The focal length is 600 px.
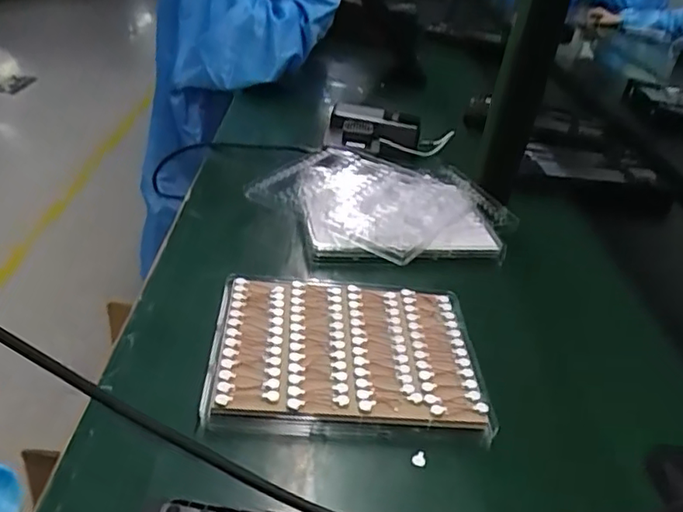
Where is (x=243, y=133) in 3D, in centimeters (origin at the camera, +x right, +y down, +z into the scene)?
(-18.1, -22.5, 110.5)

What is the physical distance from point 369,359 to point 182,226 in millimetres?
293

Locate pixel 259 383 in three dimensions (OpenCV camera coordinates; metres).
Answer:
(-0.060, 0.093, 0.438)

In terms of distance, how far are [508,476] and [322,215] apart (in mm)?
321

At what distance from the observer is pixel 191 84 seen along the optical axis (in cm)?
109.3

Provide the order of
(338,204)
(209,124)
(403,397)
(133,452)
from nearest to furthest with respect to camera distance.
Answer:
(133,452) < (403,397) < (338,204) < (209,124)

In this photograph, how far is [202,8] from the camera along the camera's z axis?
1050 millimetres

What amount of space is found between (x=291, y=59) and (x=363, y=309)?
2.283 feet

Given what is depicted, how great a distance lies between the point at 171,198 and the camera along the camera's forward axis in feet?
4.098

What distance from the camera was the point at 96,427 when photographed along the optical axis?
1.338ft

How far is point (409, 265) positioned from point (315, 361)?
176 millimetres

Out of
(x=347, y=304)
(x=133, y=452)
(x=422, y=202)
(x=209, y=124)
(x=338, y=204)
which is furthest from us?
(x=209, y=124)

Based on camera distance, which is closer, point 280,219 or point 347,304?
point 347,304

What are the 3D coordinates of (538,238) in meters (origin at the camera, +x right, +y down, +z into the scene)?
(0.302, -0.027, 0.921)

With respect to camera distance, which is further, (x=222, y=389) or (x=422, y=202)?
(x=422, y=202)

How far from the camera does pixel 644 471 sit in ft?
1.406

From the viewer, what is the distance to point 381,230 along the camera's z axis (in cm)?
61.9

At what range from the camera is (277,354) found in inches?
18.44

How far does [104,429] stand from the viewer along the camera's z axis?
0.408m

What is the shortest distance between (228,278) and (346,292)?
0.354ft

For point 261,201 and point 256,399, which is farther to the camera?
point 261,201

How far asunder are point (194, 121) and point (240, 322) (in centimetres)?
74.3

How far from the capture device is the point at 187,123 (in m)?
1.148
